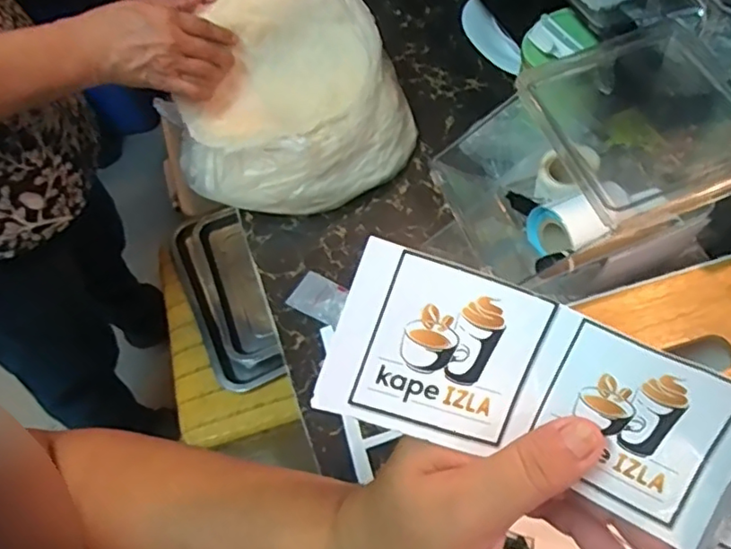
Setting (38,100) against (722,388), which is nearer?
(722,388)

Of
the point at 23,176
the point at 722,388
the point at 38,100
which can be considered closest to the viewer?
the point at 722,388

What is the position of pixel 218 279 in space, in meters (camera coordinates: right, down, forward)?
(-0.238, 0.008, 0.987)

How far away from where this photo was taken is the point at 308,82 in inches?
26.01

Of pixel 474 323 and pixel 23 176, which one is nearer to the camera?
pixel 474 323

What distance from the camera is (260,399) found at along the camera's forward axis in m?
0.883

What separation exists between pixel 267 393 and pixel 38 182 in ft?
1.344

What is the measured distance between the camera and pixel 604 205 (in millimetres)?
346

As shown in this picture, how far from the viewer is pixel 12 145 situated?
621mm

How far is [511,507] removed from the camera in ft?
0.605

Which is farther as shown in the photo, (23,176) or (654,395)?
(23,176)

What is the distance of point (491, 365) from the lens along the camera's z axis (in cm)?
19.6

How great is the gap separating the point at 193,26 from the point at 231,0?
0.060 metres

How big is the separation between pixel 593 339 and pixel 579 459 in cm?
3.9

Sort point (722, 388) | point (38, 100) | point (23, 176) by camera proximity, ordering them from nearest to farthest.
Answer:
point (722, 388), point (38, 100), point (23, 176)

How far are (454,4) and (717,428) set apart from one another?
2.541 ft

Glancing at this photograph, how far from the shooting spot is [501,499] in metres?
0.183

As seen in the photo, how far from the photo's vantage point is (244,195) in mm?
621

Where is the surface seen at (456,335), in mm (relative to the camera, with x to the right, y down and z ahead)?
(30, 20, 194)

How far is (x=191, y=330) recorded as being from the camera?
967 mm

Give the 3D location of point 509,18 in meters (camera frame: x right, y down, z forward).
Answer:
(0.173, -0.304, 0.696)

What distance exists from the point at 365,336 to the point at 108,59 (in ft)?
1.640

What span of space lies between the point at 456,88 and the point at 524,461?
0.640 meters
